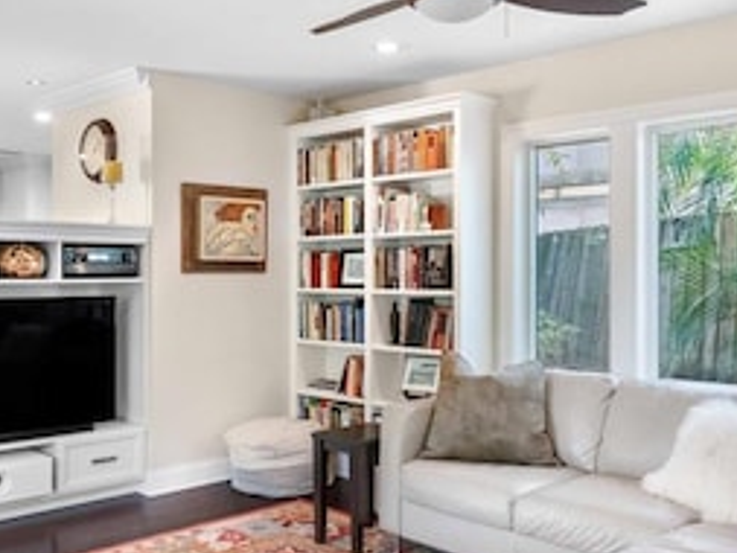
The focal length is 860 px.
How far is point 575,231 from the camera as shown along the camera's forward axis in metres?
4.62

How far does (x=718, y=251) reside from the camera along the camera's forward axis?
13.5 feet

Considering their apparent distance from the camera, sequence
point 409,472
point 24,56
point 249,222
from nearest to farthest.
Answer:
1. point 409,472
2. point 24,56
3. point 249,222

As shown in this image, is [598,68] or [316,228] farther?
[316,228]

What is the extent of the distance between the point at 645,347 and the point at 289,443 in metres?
2.00

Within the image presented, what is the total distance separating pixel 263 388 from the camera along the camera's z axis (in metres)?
5.55

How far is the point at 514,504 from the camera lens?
334 cm

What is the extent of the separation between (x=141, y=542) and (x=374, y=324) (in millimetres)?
1783

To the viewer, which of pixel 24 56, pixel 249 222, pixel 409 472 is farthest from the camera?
pixel 249 222

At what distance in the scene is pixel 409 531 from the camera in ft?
12.3

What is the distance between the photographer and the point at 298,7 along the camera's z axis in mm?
3714

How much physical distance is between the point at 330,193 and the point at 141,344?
59.7 inches

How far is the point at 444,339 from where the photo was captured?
4.75 meters

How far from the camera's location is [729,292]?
161 inches

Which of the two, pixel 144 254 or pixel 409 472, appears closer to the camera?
pixel 409 472

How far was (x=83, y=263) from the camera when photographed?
4.73 meters

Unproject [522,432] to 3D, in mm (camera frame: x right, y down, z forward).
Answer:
(667, 672, 3740)

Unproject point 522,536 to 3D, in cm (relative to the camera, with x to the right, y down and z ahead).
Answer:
(59, 99, 330)

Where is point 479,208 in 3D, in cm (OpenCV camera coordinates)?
(60, -38, 471)

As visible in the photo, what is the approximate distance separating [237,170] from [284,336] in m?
1.13

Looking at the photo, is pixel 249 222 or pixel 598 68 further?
pixel 249 222

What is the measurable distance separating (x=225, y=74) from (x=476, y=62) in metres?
1.44

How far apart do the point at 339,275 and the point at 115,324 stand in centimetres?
138
